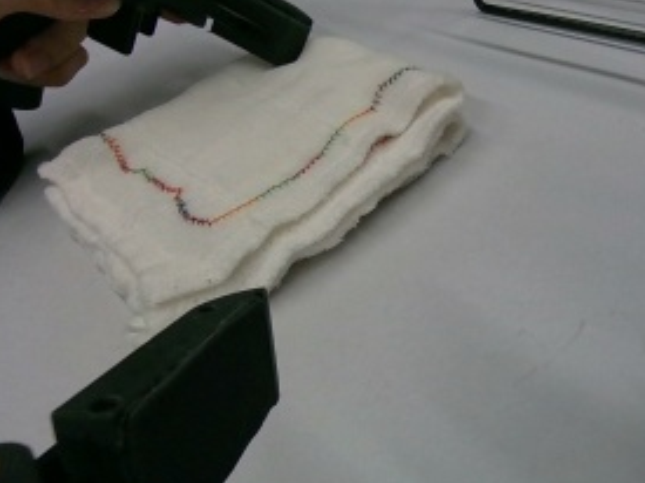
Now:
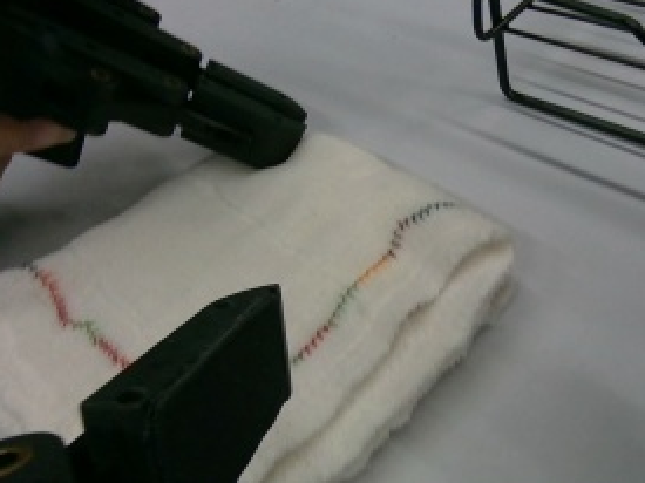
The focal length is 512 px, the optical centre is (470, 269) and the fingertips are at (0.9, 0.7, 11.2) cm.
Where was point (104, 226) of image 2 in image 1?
[154, 109]
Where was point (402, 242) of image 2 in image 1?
[381, 100]
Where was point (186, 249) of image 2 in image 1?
[216, 116]
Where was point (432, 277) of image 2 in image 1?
[401, 118]
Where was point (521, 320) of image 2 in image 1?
[472, 152]
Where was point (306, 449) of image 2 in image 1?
[295, 225]
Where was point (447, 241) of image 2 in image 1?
[413, 91]
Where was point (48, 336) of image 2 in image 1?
[114, 179]
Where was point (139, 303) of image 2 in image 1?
[181, 153]
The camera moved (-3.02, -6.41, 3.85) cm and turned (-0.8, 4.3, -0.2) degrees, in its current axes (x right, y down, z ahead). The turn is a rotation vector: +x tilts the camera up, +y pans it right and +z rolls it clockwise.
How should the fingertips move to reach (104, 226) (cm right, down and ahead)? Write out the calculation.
Same point in image 1: (154, 109)
Lens distortion: small
With the camera's turn undone = (154, 109) rotated by (0.8, -4.3, 0.2) degrees = (97, 91)
Shift in y = 91 - 226 = -135 px
Pixels from centre = 91 - 269 = -178 px
Depth = (focal length · move down - pixels from centre · move ahead) / shift = (512 · (-6.41) - (-178) · 3.85) / (-135) = (-3281.92 - (-685.3)) / (-135) = -2596.62 / (-135) = 19.2 cm
Right of the camera ≈ -13.9 cm
Down from the camera ≈ -1.6 cm
Offset = (right, down, depth) - fingertips = (-13.9, -1.6, 19.2) - (0.9, 0.7, 11.2) = (-14.8, -2.3, 8.0) cm
Between the fingers? no
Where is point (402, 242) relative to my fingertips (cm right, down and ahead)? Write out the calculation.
Same point in image 1: (381, 100)
Lens distortion: small
With the camera's turn undone = (381, 100) rotated by (0.8, -4.3, 0.2) degrees = (341, 89)
Shift in y = 89 - 242 = -153 px
Pixels from centre = 89 - 269 = -180 px
Depth = (focal length · move down - pixels from centre · move ahead) / shift = (512 · (-6.41) - (-180) · 3.85) / (-153) = (-3281.92 - (-693)) / (-153) = -2588.92 / (-153) = 16.9 cm
Right of the camera = (x - centre x) · depth / focal length = (402 - 470) · 16.9 / 512 = -2.2 cm
Down from the camera = (y - centre y) · depth / focal length = (242 - 269) · 16.9 / 512 = -0.9 cm
Offset = (right, down, depth) - fingertips = (-2.2, -0.9, 16.9) - (0.9, 0.7, 11.2) = (-3.1, -1.6, 5.7) cm
Between the fingers? no
